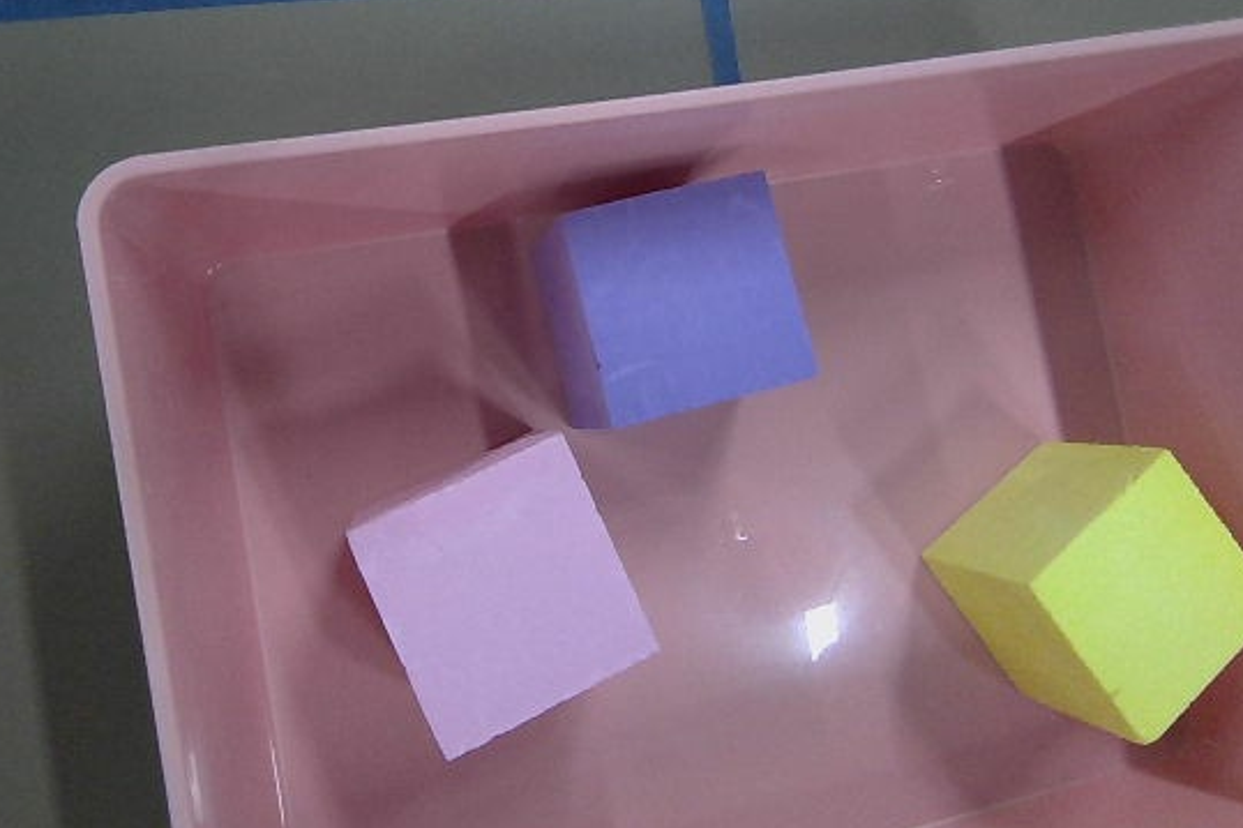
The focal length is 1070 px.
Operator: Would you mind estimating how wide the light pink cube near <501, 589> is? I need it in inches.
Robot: I'd estimate 2.4 inches.
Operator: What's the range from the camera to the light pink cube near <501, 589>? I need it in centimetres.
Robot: About 27.7 centimetres.
